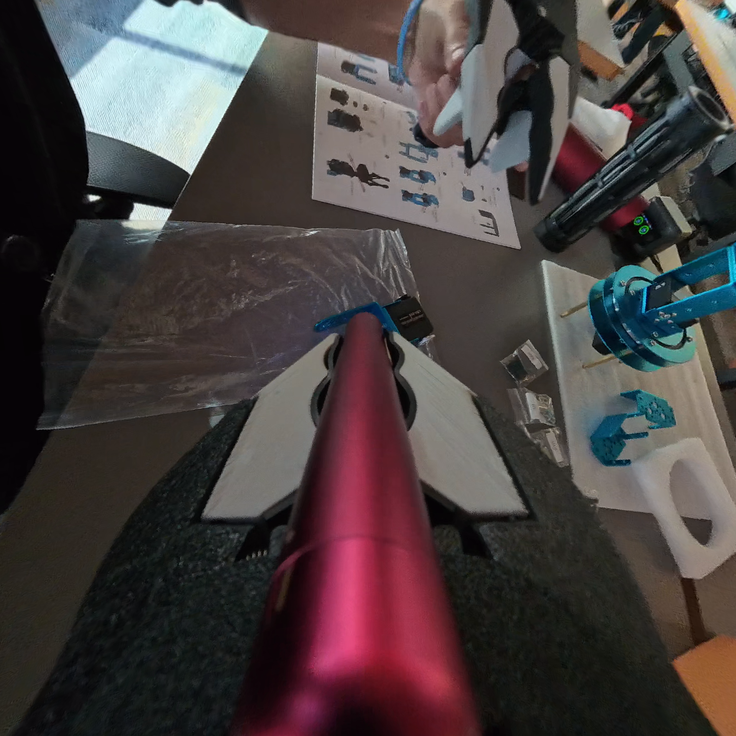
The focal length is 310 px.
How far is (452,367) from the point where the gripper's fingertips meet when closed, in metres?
0.19

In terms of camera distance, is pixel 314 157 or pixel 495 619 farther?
pixel 314 157

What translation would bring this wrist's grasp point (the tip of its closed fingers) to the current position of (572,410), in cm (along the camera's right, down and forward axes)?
(23.3, 6.3, 19.8)

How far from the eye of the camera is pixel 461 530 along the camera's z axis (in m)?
0.06

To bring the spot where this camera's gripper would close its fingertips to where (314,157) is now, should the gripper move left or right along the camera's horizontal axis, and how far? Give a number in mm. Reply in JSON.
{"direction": "left", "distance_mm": 61}

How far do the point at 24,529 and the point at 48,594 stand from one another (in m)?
0.04

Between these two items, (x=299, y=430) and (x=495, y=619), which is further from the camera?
(x=299, y=430)

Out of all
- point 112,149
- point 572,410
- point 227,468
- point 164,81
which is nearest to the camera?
point 227,468

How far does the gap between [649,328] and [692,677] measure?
31.4cm

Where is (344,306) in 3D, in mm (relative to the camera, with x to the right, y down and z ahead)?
(-23, -60, 302)

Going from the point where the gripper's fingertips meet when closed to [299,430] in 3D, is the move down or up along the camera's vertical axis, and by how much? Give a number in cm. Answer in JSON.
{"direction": "down", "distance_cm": 3.2}

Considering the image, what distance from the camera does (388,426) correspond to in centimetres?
6.8

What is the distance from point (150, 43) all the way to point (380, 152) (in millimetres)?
1703

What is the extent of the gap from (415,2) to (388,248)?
18.9 centimetres

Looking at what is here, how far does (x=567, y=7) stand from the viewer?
8.38 inches

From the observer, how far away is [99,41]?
122.3 centimetres

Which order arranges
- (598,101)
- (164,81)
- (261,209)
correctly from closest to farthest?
(261,209), (164,81), (598,101)

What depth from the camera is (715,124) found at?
291 millimetres

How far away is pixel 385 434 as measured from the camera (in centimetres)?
6.5

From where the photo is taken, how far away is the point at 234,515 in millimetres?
63

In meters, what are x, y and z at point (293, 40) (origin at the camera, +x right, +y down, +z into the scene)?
(-0.099, -0.439, 0.414)

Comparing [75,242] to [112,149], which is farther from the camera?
[112,149]

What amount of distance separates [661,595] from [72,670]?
0.47 meters

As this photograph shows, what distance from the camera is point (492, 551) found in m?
0.06

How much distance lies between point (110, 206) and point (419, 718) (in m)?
0.57

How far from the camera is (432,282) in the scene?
354 millimetres

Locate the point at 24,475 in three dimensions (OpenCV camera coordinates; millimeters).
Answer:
(-222, 69, 199)
